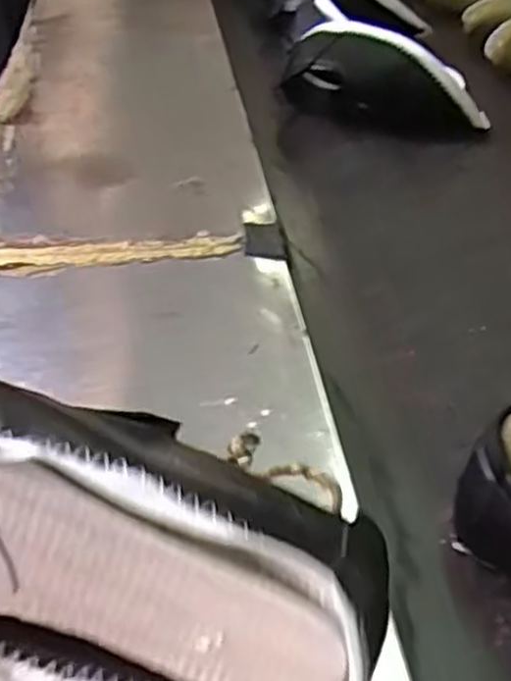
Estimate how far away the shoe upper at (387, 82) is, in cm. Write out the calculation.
Edges: (284, 64), (490, 124)
Actual size: about 23.3 cm
Apparent size = sqrt((490 - 284)^2 + (124 - 64)^2) = 215 px
Focal length: about 770 px
Distance from the camera = focal length * actual size / apparent size = 770 * 23.3 / 215 = 83.4 cm
